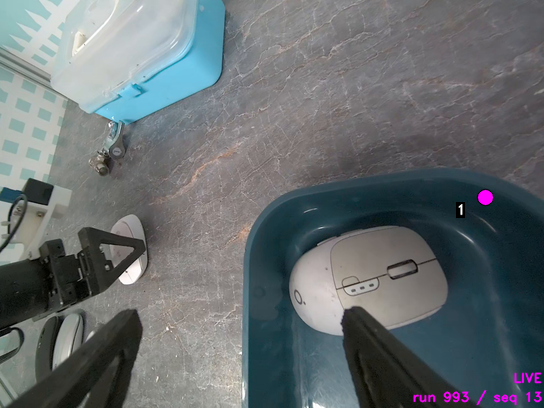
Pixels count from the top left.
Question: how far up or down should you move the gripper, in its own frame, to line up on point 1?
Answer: 3.5cm up.

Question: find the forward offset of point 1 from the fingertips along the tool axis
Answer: 4.3cm.

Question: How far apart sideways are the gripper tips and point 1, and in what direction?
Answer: 12.5cm to the right.

